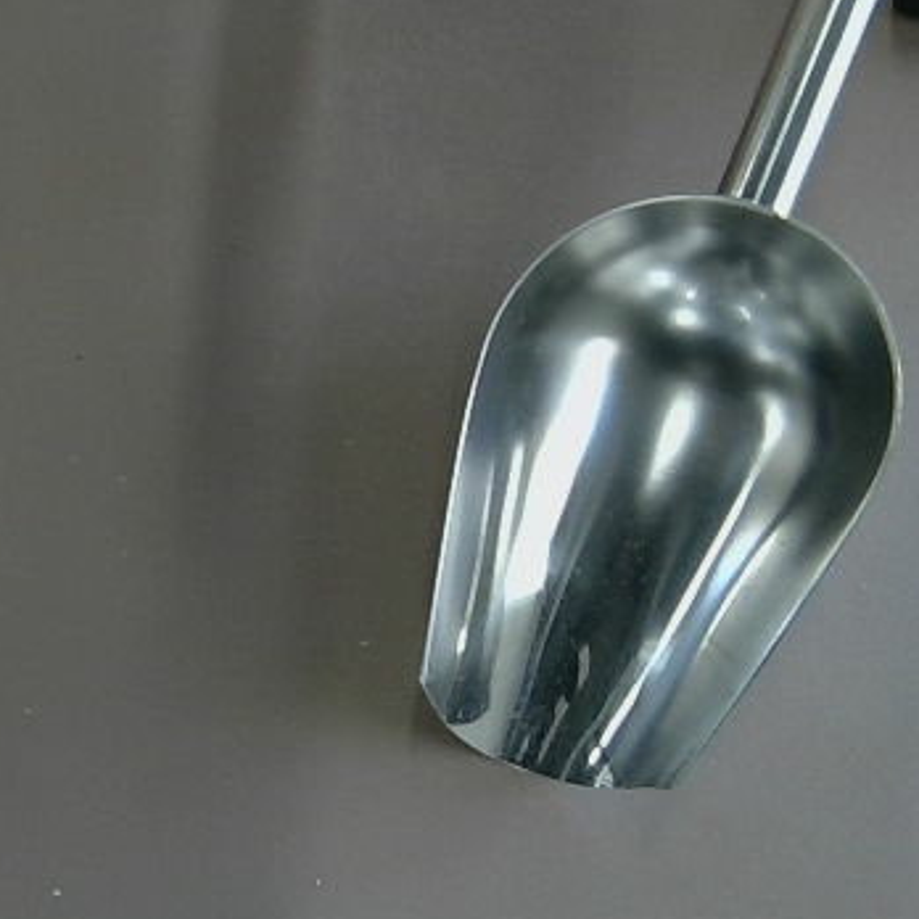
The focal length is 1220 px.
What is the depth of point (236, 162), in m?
0.341
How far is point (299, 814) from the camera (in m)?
0.326
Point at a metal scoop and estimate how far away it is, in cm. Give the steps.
Position in the image: (680, 415)
Endpoints: (546, 252), (894, 426)
Size in pixels = √((894 - 546)² + (426 - 252)²) = 389 px
True size ≈ 9.1 cm
Distance from the camera = focal length · true size / size in pixels = 1220 · 9.1 / 389 = 28.5 cm
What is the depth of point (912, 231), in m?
0.331
